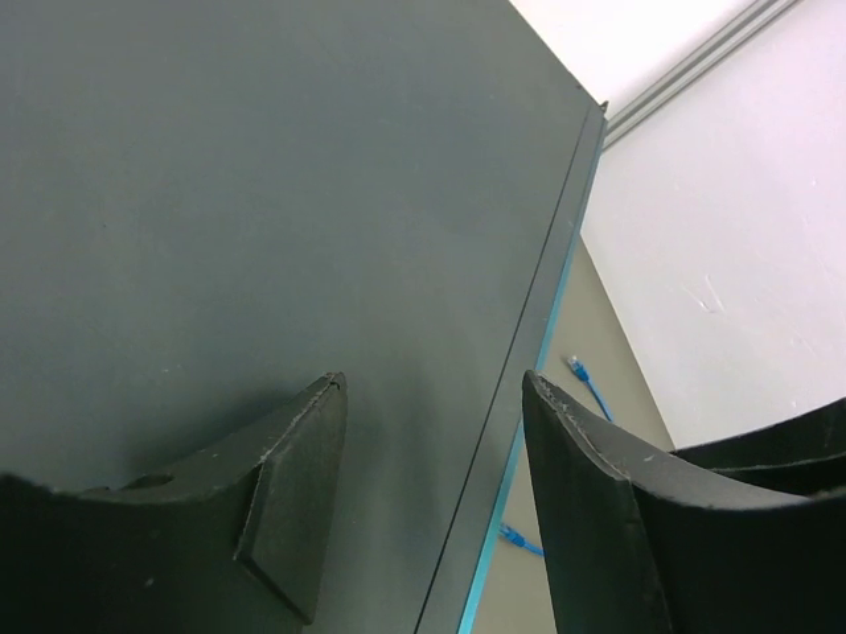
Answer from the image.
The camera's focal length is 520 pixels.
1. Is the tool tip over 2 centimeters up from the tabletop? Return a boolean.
True
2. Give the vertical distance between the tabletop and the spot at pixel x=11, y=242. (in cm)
0.0 centimeters
